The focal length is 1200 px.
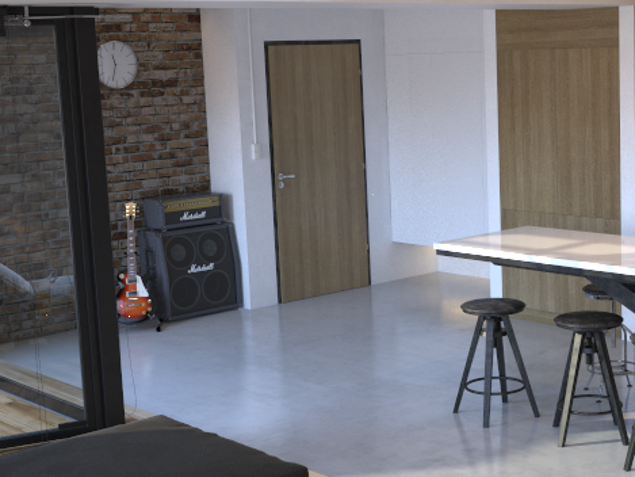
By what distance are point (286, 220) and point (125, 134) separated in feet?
4.75

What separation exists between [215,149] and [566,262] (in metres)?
4.39

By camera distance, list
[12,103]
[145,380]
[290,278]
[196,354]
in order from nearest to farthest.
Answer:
[12,103] → [145,380] → [196,354] → [290,278]

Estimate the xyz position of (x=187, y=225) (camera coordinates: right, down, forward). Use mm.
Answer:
(-1000, -100, 9509)

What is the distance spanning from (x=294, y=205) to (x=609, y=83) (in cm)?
306

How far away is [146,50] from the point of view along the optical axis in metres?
9.53

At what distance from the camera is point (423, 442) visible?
6.18m

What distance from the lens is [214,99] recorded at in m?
9.79

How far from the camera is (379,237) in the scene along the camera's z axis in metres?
10.6

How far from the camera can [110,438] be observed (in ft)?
15.3

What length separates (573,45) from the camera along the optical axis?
810 cm

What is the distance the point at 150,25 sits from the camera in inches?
375

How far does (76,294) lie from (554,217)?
3795 mm

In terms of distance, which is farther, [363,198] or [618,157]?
[363,198]

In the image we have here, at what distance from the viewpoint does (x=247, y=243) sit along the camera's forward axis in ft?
31.8

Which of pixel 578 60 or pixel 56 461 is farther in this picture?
pixel 578 60

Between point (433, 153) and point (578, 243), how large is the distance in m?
3.60

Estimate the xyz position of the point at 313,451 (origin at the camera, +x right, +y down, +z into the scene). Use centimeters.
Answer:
(-2, 109, 614)

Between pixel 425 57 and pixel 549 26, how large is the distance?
75.6 inches

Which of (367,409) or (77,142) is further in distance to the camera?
(367,409)

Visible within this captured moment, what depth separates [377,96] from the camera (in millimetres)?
10415

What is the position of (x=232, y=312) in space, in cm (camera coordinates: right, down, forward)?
(-67, 59, 971)

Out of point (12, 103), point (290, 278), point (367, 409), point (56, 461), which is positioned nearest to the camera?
point (56, 461)
